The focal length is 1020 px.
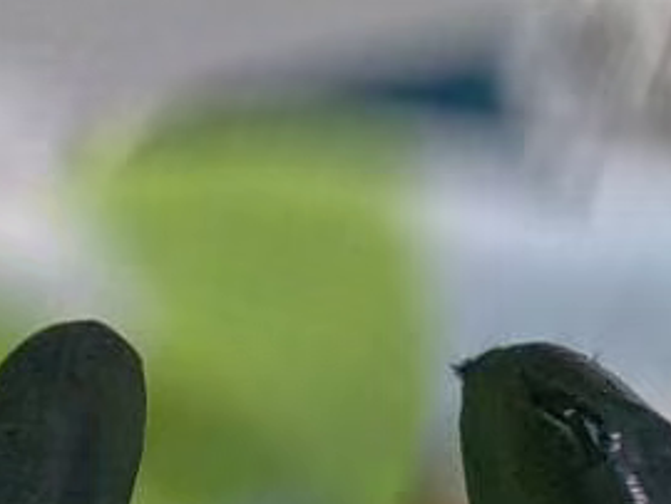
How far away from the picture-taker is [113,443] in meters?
0.080

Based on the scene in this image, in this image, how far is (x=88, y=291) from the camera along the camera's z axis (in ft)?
0.533

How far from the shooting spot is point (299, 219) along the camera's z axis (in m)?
0.176

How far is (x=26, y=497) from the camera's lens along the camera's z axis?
2.56 inches

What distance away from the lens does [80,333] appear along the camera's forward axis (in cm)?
9.3

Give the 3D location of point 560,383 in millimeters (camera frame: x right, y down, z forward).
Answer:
(18, 11, 84)

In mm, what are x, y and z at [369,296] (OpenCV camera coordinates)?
(5, 8, 173)

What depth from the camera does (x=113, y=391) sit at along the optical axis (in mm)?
86

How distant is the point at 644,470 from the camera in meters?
0.074

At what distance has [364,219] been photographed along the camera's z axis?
0.179m

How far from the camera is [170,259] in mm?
168

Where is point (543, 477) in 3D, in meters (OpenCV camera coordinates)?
(0.016, 0.018, 0.081)
